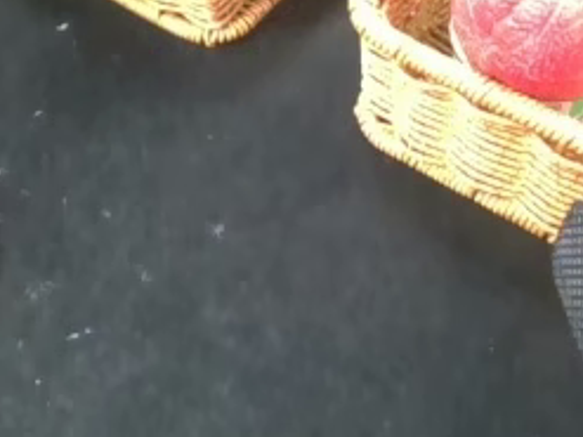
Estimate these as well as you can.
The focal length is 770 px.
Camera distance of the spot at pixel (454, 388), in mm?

282 millimetres

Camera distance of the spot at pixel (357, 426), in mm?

278 millimetres

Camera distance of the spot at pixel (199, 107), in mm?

362 millimetres

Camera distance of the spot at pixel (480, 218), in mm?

315 millimetres

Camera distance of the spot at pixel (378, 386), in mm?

285 millimetres

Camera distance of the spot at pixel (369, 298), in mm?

304 millimetres

